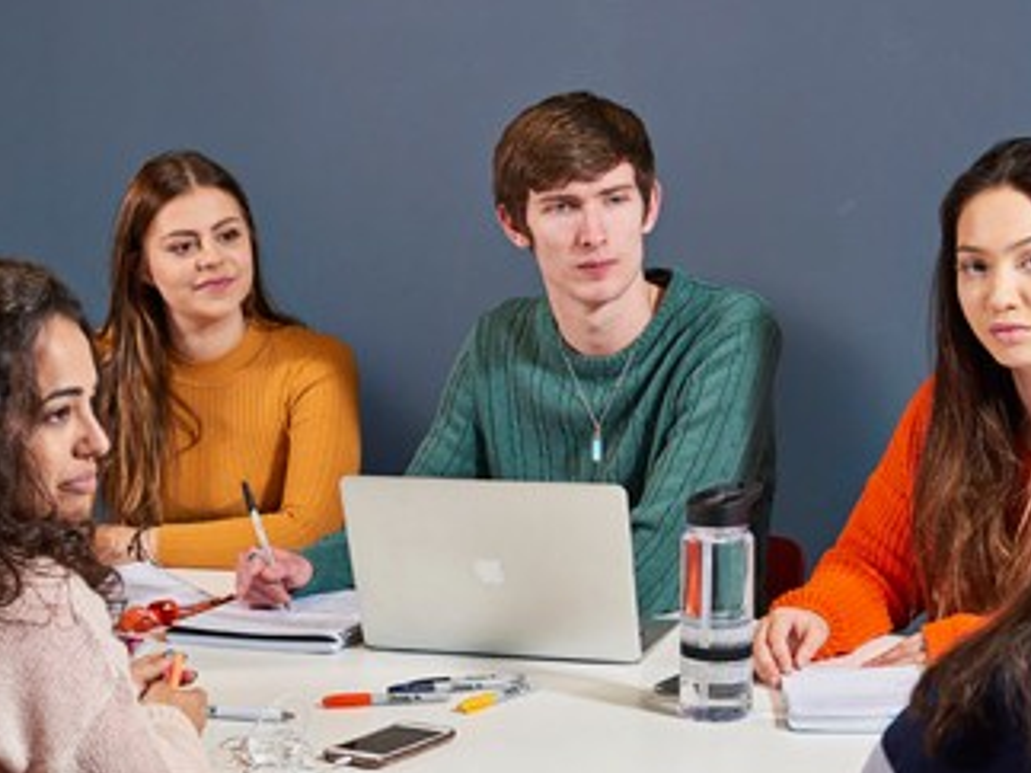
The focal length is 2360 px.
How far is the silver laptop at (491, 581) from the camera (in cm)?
263.9
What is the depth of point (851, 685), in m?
2.354
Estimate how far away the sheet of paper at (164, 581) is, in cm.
308.0
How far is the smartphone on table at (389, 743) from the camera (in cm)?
229.3
